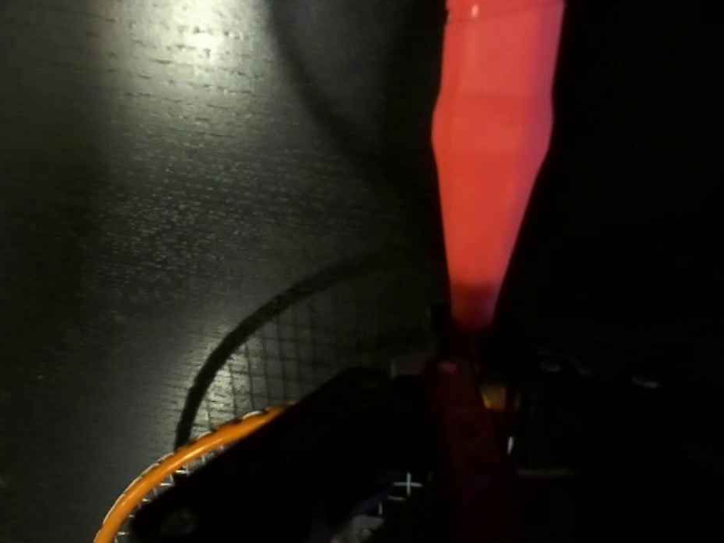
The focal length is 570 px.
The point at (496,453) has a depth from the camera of 9.2 centimeters.
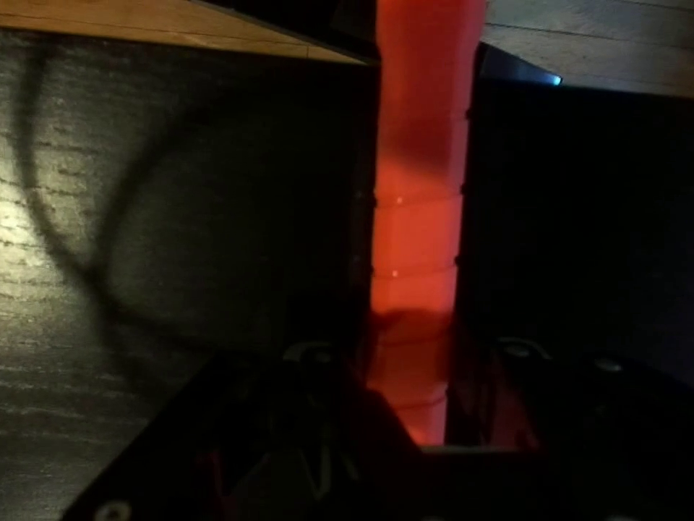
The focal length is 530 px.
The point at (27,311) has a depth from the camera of 15.5 centimeters.
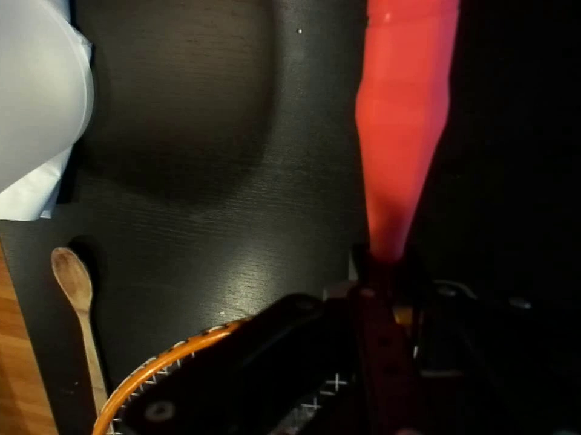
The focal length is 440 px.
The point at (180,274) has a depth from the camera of 47.8 centimeters.
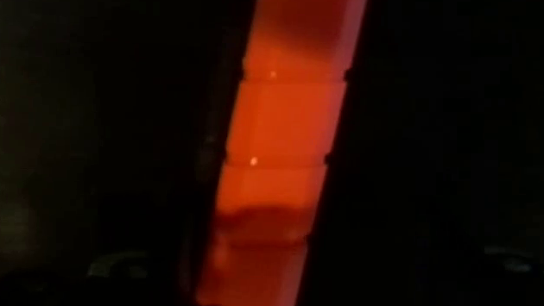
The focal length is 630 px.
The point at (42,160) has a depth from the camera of 15.0 centimeters.
